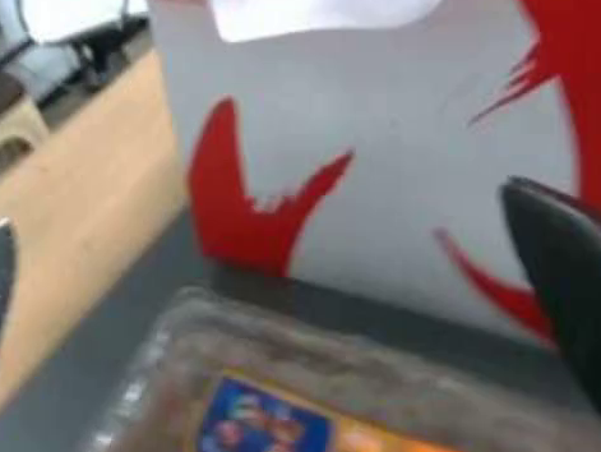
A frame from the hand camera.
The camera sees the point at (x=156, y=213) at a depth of 0.469 m.
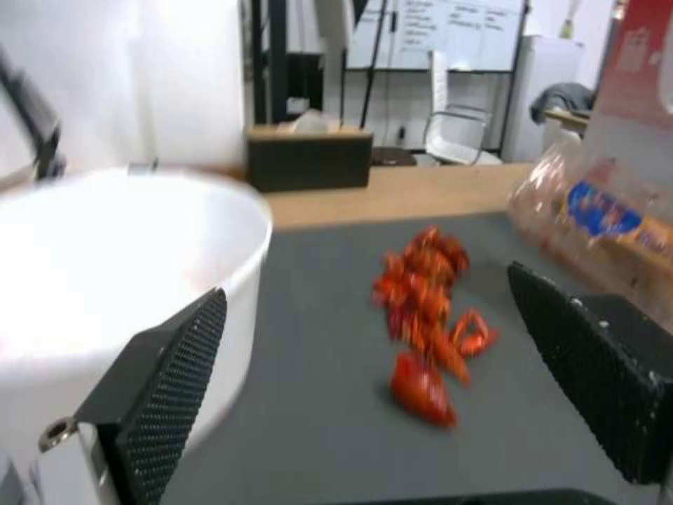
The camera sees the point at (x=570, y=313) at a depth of 0.089 m.
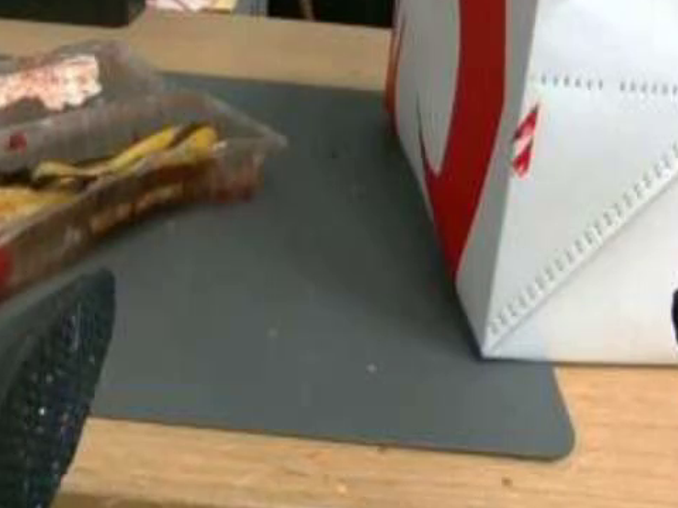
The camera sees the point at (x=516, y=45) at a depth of 0.276 m.
